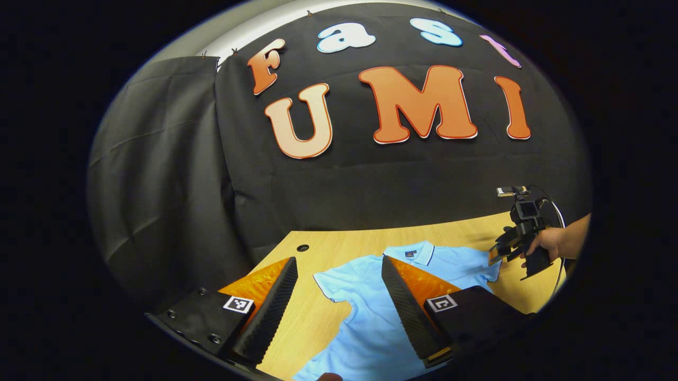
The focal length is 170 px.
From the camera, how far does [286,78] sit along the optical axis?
0.534 metres

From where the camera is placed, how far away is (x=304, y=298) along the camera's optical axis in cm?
39.2

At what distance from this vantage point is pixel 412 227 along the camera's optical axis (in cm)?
66.7

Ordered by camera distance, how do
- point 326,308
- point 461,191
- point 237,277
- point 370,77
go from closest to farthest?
1. point 326,308
2. point 370,77
3. point 461,191
4. point 237,277

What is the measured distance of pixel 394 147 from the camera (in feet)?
1.794

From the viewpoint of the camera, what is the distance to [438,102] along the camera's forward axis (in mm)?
410

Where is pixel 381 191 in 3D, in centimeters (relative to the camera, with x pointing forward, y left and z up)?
(63.6, -16.8, 0.9)

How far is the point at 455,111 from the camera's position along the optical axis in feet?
1.316

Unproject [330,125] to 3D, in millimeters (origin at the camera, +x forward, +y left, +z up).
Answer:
(571, 26, 279)

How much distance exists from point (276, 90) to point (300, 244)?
30.65 inches

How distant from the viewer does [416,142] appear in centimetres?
51.4

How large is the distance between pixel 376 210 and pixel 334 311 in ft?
1.525

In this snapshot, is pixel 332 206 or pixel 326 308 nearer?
pixel 326 308

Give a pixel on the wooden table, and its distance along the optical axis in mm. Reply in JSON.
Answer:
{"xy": [344, 246], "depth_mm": 641}

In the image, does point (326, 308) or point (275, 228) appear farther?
point (275, 228)

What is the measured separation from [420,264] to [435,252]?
7.7cm

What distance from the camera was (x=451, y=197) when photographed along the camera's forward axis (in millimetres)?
569

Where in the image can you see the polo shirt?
(371, 328)

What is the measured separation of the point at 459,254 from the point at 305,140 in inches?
27.99
